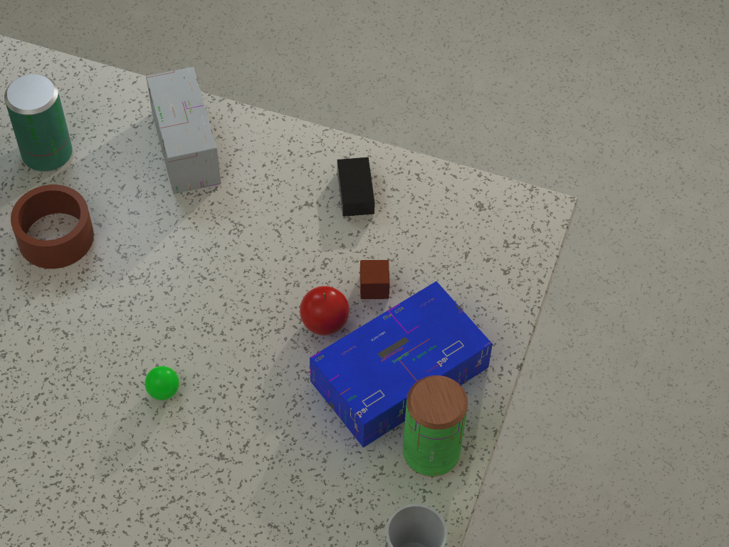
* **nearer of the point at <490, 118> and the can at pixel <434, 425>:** can at pixel <434, 425>
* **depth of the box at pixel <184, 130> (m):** 1.79
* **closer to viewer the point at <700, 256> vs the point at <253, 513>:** point at <253, 513>
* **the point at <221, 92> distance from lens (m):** 2.91
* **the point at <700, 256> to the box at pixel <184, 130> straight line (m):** 1.26
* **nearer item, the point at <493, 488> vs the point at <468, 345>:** point at <468, 345>
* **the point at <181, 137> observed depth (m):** 1.78
